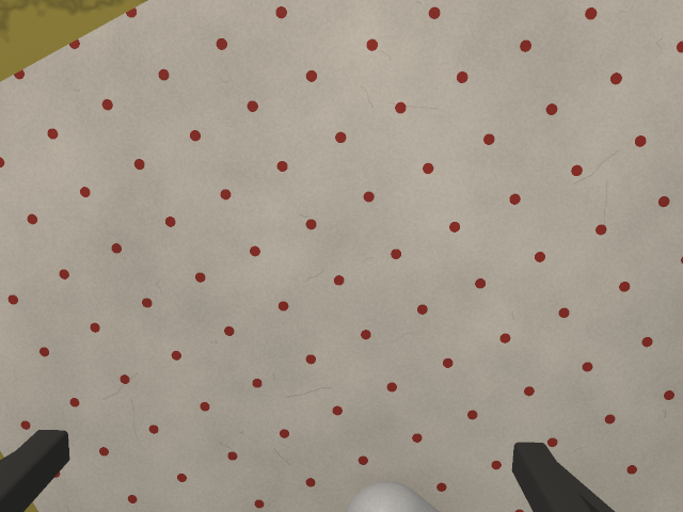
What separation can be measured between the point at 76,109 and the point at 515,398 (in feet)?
0.509

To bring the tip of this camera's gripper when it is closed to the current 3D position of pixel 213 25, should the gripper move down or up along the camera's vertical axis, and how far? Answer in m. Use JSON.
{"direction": "up", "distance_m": 0.106}

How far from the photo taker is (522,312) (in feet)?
0.570

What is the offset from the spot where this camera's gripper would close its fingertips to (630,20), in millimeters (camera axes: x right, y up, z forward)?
(88, 105, 30)

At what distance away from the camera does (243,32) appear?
0.531 feet

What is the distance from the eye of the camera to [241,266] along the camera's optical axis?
0.574ft

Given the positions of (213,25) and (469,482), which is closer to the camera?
(213,25)

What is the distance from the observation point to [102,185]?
172 millimetres

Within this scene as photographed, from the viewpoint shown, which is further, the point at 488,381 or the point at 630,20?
the point at 488,381

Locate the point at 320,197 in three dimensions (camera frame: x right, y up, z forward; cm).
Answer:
(-0.6, 1.7, 17.0)

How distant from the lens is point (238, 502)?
0.190m

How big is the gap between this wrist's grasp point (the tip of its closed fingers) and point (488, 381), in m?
0.076

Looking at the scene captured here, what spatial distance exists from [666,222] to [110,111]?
162 millimetres

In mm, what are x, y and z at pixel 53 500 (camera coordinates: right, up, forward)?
(-95, -81, 193)

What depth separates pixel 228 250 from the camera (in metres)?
0.174

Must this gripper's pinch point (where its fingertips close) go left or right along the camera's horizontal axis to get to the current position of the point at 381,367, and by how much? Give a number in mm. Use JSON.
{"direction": "right", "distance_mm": 23}

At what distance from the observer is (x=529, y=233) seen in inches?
6.66

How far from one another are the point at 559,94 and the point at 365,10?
2.28 inches

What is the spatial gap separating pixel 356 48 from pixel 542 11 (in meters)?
0.051

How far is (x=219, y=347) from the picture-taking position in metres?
0.180

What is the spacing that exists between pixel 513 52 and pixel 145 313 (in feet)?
0.428

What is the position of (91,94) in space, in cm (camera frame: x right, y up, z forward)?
(-7.1, 4.6, 16.7)

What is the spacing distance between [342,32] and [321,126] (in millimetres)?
26

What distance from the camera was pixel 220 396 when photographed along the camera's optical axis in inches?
7.22
